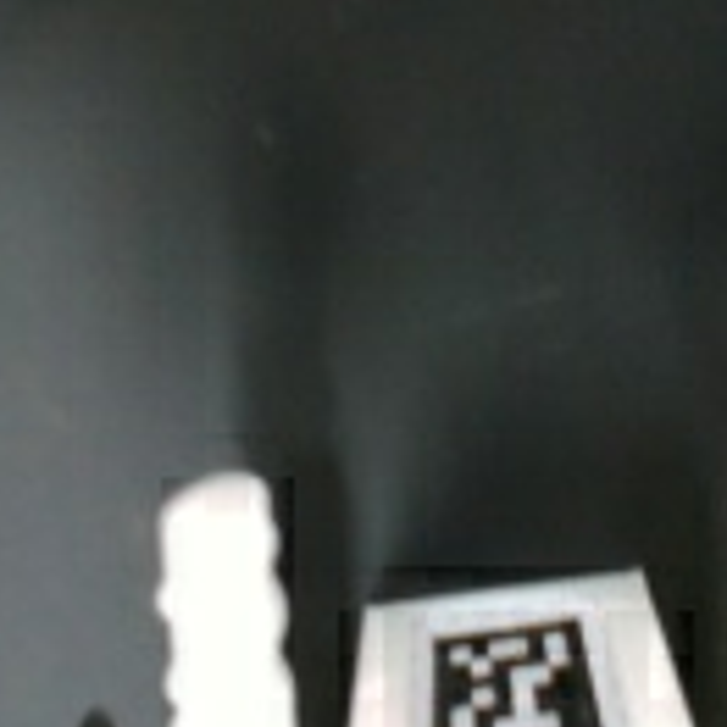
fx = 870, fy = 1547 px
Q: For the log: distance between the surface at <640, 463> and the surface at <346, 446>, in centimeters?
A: About 4.0 cm.
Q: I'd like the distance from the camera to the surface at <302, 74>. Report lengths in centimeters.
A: Somewhere near 11.2 cm.
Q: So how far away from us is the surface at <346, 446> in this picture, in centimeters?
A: Somewhere near 11.9 cm.
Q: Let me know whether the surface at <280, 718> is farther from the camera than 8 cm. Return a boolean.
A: true
